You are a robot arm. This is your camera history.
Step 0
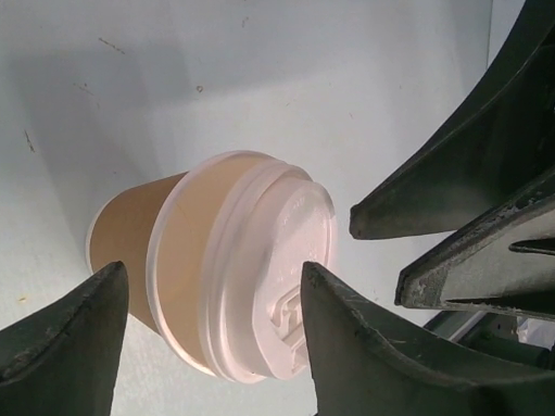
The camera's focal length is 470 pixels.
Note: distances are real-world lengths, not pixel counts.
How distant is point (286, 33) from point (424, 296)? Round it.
The distance is about 9 inches.
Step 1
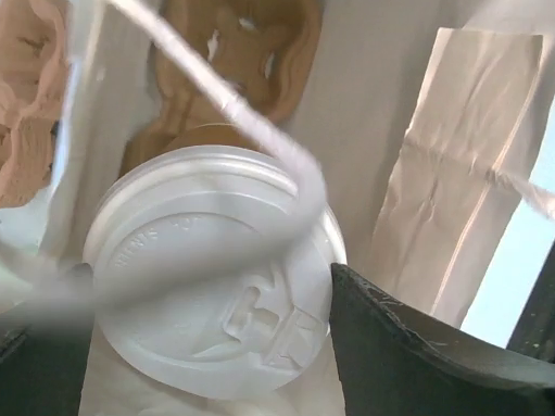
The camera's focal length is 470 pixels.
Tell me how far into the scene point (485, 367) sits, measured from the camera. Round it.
I'd estimate 3 inches.
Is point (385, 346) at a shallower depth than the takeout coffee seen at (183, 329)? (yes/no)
yes
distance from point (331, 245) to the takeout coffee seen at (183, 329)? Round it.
Close to 2 inches.
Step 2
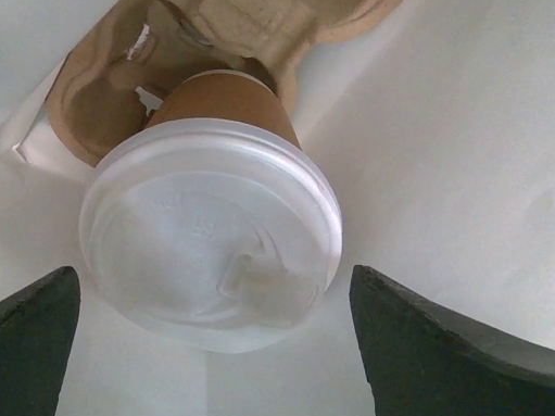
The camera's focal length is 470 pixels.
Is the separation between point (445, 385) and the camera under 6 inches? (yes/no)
yes
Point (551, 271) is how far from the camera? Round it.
Somewhere near 9 inches.
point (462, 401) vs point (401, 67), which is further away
Probably point (401, 67).
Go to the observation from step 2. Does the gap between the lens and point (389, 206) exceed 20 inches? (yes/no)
no
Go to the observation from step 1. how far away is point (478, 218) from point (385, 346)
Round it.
About 3 inches.
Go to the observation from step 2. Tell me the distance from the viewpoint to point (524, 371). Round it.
Approximately 3 inches.
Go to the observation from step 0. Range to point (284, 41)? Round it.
It's roughly 13 inches from the lens.
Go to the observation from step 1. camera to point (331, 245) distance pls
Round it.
Roughly 6 inches from the viewpoint.
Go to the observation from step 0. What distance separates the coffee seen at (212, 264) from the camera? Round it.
Maybe 6 inches.
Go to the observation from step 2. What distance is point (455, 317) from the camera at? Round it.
The depth is 4 inches.
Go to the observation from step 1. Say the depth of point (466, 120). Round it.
I'd say 6 inches.
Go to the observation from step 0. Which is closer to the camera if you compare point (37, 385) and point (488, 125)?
It looks like point (37, 385) is nearer.
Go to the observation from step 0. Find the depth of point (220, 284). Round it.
That's 6 inches.
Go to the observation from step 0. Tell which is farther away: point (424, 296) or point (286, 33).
Point (286, 33) is further away.
